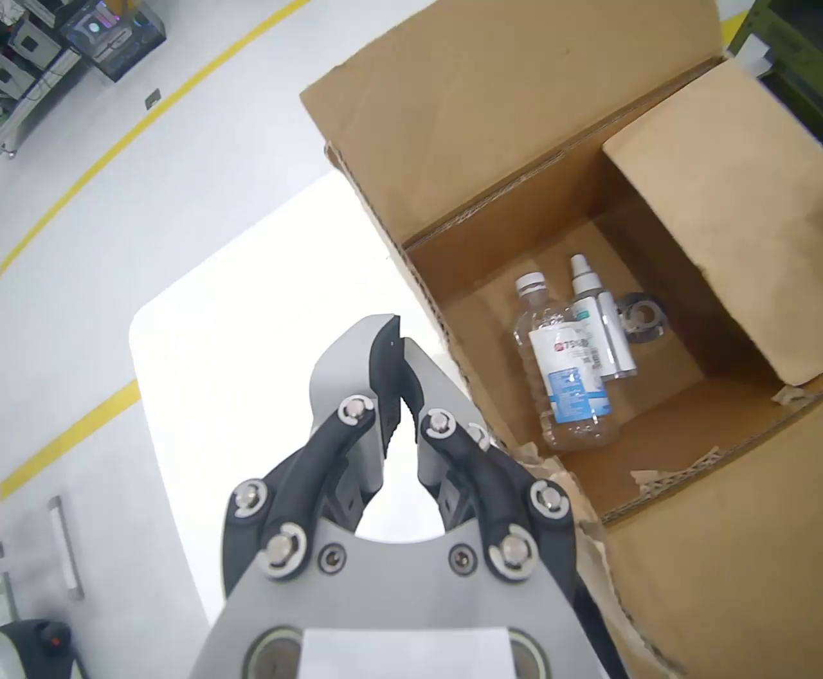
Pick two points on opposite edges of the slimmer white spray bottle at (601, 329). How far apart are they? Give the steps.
Real size ≈ 13.9 cm
Edges: (575, 254), (618, 377)
Size in the image = √((618 - 575)² + (377 - 254)²) = 130 px
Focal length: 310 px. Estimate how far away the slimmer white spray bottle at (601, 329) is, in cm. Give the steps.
Distance from the camera = focal length × real size / size in the image = 310 × 13.9 / 130 = 33.1 cm
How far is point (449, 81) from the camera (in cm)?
20.0
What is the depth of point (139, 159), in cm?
156.7
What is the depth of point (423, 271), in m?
0.289
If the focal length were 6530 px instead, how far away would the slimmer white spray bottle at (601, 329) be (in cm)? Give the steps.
Distance from the camera = focal length × real size / size in the image = 6530 × 13.9 / 130 = 698.2 cm
